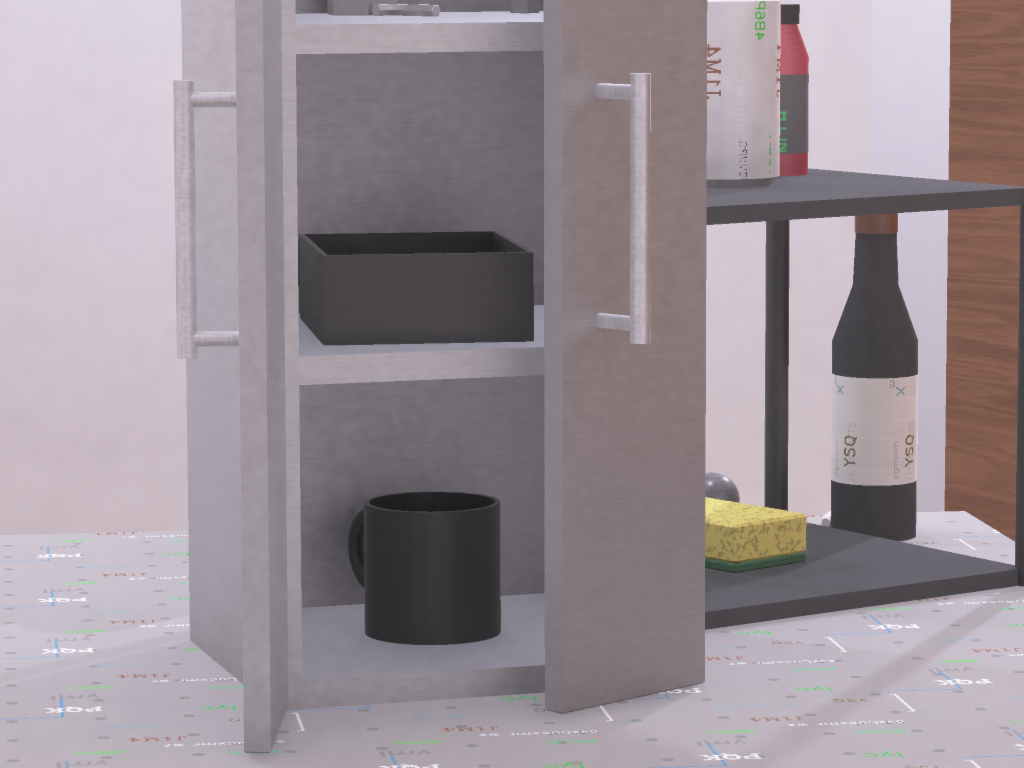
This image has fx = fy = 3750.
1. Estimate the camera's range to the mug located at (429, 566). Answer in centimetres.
216 cm
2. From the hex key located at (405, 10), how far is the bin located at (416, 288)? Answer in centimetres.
19 cm
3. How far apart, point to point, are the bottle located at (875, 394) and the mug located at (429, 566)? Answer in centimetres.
54 cm
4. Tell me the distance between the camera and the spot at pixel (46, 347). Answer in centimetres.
300 cm
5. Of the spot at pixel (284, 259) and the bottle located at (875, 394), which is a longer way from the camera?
the bottle located at (875, 394)
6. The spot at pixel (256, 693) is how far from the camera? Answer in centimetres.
195 cm
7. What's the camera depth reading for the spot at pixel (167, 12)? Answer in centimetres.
298 cm
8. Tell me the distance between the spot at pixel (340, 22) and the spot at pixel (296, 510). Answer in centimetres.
27 cm
